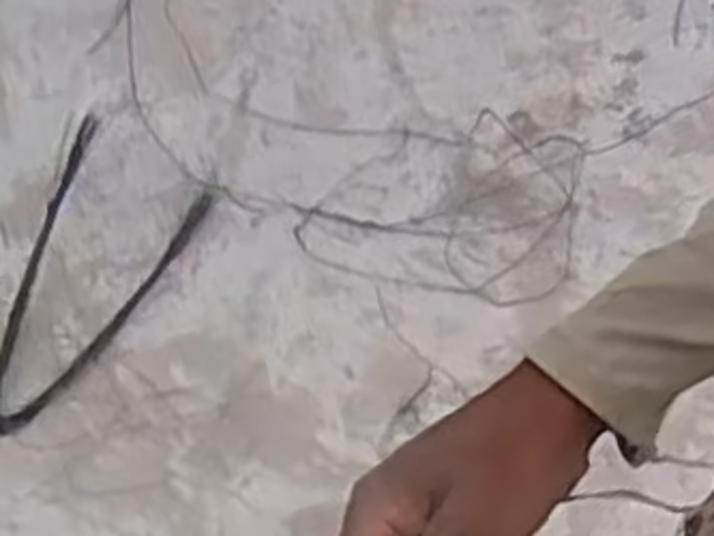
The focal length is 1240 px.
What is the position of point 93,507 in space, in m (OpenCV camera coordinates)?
(-0.331, 0.300, 1.556)

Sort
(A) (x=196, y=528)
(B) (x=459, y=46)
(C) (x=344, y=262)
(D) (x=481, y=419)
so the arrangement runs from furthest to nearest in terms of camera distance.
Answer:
1. (B) (x=459, y=46)
2. (C) (x=344, y=262)
3. (A) (x=196, y=528)
4. (D) (x=481, y=419)

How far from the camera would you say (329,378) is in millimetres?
1634

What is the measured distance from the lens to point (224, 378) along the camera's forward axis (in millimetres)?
1634

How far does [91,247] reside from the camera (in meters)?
1.709

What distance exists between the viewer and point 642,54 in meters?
1.855

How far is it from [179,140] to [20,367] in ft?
1.304

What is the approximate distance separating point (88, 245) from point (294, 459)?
1.371ft

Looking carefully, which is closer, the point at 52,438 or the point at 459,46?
the point at 52,438

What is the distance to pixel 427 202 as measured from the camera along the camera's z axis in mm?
1747

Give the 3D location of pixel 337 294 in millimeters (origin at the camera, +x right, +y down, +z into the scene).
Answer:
(-26, 37, 1690)

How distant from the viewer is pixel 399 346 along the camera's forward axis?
1649 mm

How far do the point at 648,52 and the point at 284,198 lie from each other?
0.589 meters

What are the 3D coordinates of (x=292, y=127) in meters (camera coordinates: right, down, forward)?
(-0.093, -0.204, 1.817)

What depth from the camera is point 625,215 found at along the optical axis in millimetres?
1747

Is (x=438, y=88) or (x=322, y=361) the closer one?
(x=322, y=361)

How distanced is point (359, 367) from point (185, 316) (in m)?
0.244

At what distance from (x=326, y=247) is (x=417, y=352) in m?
0.200

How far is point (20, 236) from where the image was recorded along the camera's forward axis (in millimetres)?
1726

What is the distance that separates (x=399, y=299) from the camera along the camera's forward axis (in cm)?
168.1

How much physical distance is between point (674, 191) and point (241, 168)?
0.615 m

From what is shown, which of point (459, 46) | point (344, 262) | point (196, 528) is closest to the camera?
point (196, 528)

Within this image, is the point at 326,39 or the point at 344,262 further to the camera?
the point at 326,39
